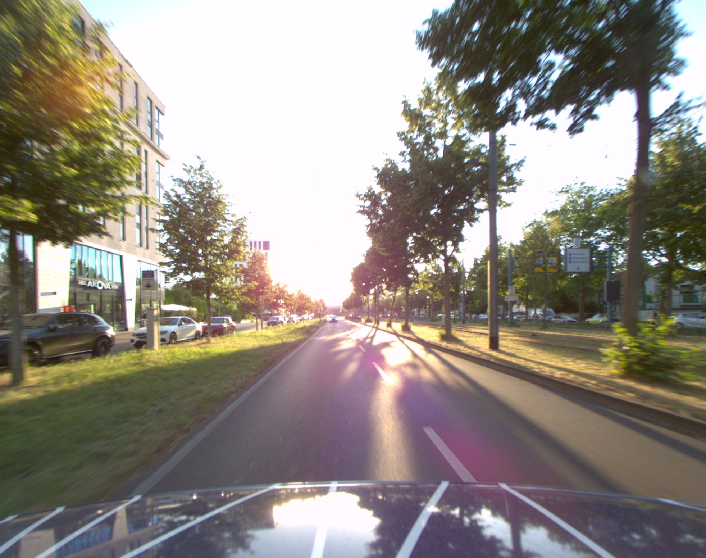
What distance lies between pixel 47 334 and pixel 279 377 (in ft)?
22.7

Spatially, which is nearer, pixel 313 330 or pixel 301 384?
pixel 301 384

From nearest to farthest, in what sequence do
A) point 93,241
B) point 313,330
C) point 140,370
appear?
point 93,241
point 140,370
point 313,330

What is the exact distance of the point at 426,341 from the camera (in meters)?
15.9

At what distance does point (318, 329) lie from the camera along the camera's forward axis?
33.9 meters

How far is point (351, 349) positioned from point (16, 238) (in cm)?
1150

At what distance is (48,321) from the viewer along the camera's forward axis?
9.19 metres

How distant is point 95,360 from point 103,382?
4.92m

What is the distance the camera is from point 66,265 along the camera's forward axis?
22.6 metres

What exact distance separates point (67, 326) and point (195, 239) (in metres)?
6.01

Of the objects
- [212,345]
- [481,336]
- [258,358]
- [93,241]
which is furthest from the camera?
[481,336]

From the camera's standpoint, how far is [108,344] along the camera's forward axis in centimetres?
1125

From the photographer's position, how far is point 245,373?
27.2ft

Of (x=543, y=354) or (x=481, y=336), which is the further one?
(x=481, y=336)

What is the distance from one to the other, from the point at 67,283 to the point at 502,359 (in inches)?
1107

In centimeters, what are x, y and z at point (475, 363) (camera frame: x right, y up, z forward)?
(363, -256, 977)

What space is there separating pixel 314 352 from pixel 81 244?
8.84m

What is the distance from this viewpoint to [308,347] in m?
16.2

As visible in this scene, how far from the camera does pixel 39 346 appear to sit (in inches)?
331

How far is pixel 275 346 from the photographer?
15658mm

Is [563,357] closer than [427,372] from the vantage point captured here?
No

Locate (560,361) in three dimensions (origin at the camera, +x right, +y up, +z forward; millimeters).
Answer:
(6135, -2482, 9844)

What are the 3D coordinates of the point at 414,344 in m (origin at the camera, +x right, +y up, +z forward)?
(2.99, -3.31, 16.07)
